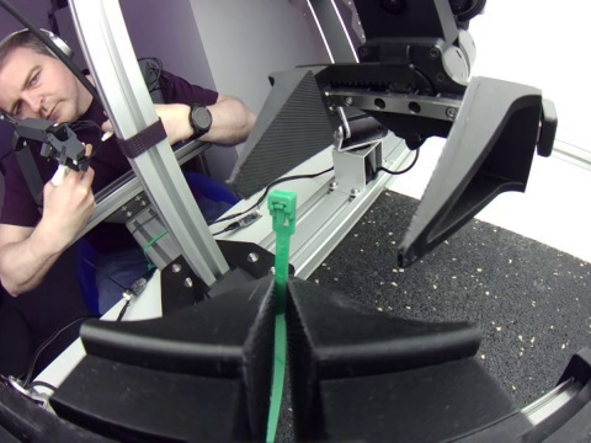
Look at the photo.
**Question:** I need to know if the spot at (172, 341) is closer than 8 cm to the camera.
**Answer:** Yep

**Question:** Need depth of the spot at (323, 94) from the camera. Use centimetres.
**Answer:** Approx. 15.2 cm

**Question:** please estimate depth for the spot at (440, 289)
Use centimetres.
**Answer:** Approx. 29.5 cm

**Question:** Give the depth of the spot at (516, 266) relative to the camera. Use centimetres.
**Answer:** Approx. 28.2 cm

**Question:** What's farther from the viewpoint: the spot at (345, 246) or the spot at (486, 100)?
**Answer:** The spot at (345, 246)

